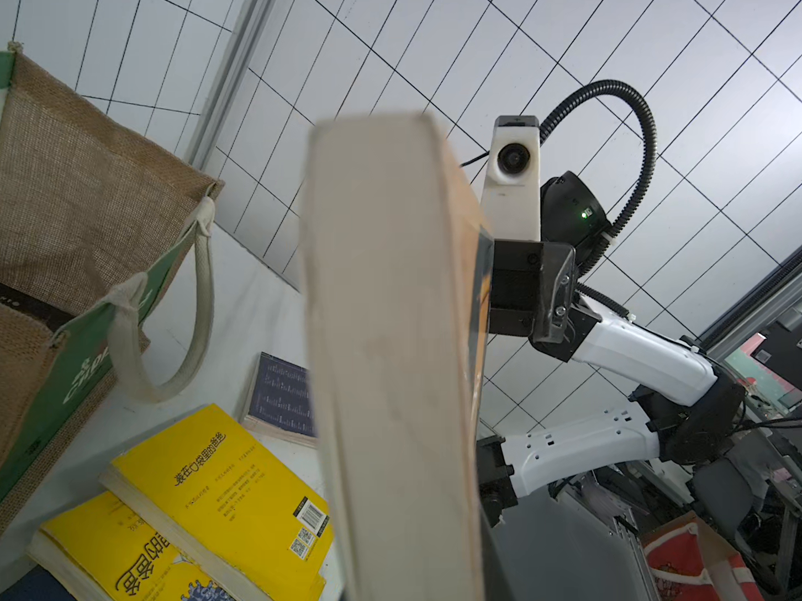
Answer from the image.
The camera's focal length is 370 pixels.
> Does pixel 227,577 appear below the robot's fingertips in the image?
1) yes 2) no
1) yes
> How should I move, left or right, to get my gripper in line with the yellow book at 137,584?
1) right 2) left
2) left
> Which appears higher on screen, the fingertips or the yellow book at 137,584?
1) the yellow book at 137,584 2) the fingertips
2) the fingertips
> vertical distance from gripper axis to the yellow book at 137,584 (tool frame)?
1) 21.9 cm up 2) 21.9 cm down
2) 21.9 cm down
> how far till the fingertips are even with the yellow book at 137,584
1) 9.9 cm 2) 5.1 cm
1) 9.9 cm
